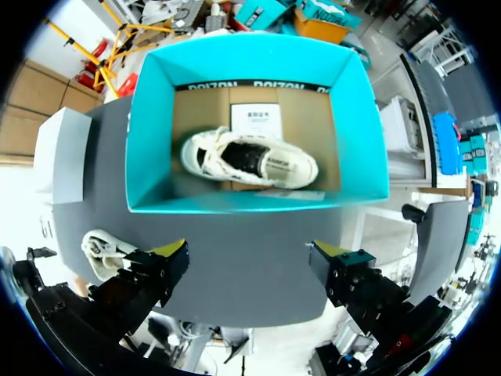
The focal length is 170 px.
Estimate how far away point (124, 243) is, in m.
0.345
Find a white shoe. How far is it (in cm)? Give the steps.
Location: (221, 154)
Opposite edges: (246, 182), (253, 134)
Apparent size = sqrt((253 - 246)**2 + (182 - 134)**2) = 49 px
Real size ~ 7.9 cm
Depth = focal length * real size / apparent size = 170 * 7.9 / 49 = 27.4 cm
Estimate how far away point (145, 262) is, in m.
0.065
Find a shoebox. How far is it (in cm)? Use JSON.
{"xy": [183, 98], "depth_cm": 33.5}
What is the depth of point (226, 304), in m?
0.352
